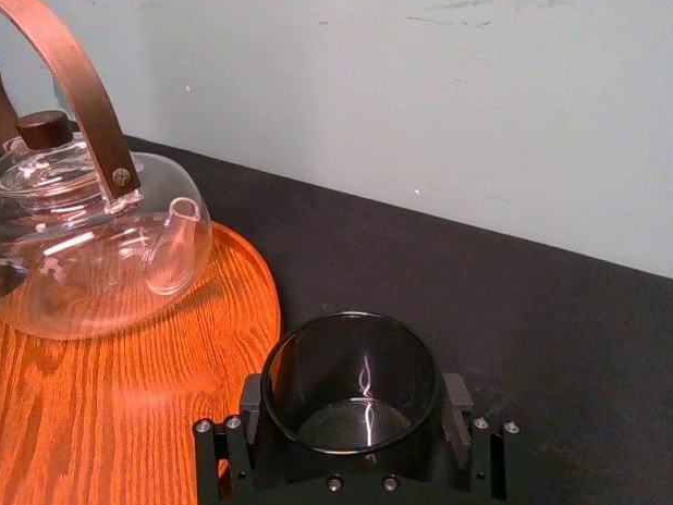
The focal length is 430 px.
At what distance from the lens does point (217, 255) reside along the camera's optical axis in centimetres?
34.1

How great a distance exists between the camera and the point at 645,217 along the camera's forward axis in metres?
0.276

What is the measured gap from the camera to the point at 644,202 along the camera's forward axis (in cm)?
27.2

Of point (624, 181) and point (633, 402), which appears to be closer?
point (633, 402)

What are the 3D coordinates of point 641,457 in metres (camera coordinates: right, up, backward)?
(0.133, -0.089, -0.182)

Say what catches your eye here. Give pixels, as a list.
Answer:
- glass (350,361)

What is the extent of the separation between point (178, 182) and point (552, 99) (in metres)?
0.252

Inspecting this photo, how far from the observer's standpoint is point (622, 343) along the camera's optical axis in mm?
237

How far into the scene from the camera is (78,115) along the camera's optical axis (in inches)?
8.25

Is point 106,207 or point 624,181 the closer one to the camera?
point 106,207

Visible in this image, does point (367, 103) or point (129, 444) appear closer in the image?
point (129, 444)

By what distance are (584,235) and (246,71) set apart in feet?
1.119

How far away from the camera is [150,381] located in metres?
0.240

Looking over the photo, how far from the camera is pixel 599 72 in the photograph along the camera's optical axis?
0.828ft

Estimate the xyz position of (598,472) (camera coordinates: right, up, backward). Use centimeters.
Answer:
(11.1, -9.4, -17.9)

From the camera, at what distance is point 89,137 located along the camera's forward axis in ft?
0.711

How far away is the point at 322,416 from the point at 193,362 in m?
0.092

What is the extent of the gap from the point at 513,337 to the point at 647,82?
16.4cm
